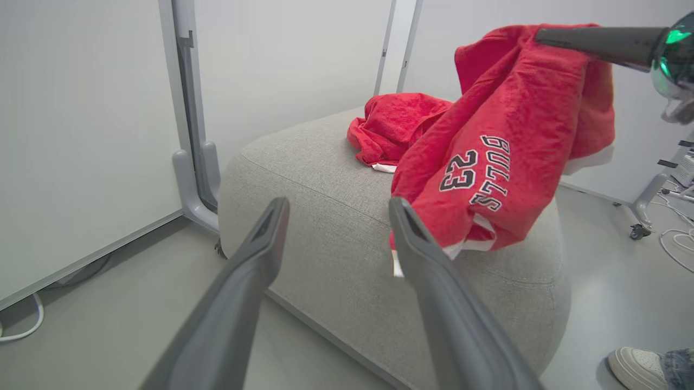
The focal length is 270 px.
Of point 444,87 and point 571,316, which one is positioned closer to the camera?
point 571,316

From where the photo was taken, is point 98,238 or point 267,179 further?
point 98,238

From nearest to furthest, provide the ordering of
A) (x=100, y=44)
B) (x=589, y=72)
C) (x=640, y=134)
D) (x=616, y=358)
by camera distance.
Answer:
1. (x=589, y=72)
2. (x=100, y=44)
3. (x=616, y=358)
4. (x=640, y=134)

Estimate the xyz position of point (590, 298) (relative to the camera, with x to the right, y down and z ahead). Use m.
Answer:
(0.686, 0.314, 0.712)

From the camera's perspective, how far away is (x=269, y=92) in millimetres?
822

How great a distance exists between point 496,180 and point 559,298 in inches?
8.04

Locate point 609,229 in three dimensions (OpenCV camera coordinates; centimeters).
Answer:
(108.5, 17.9, 104.8)

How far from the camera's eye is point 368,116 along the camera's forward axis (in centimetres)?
44.6

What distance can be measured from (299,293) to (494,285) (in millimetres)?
288

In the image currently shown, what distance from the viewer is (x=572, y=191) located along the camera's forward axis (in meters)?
1.306

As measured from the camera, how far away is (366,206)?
350 millimetres

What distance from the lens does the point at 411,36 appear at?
1.275 m

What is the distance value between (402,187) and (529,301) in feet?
0.603

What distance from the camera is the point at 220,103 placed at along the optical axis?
691 millimetres

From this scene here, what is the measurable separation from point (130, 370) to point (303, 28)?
0.949m

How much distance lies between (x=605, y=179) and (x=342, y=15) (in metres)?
1.444

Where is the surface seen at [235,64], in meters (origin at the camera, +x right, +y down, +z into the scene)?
(-0.293, -0.321, 0.682)

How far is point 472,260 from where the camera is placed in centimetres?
29.4

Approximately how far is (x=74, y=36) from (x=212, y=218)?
0.456m

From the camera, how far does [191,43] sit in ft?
1.865

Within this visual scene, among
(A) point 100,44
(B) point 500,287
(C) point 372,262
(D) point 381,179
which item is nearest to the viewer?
(B) point 500,287

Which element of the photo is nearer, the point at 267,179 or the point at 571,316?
the point at 267,179

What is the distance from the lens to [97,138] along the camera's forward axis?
1.571 feet
